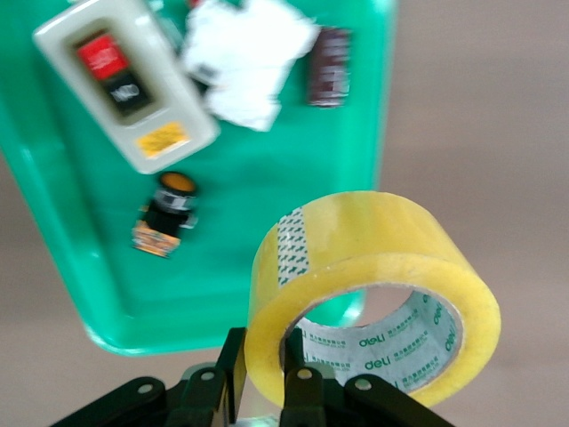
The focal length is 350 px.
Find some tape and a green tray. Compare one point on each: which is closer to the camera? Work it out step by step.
Tape: at (348, 242), depth ~ 12.6 cm
Green tray: at (143, 302), depth ~ 34.7 cm
Comparison: 12.6 < 34.7
Closer to the camera: tape
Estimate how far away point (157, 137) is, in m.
0.216
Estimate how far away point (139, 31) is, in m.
0.187
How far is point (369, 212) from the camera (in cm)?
13.9
